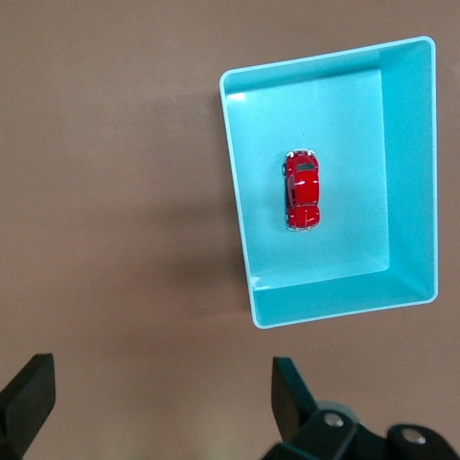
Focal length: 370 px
Seen from the wrist camera, the glossy red car is offset from the fingertips by 0.161 m right.
The approach depth from the fingertips to the glossy red car is about 0.347 m.
In the eye-in-hand camera, the up/down gap between the gripper's aim and the glossy red car is 0.107 m up.
